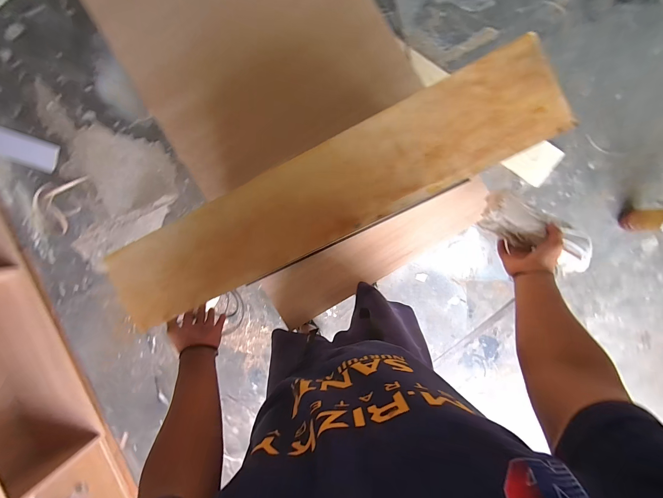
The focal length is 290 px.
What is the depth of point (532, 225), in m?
0.53
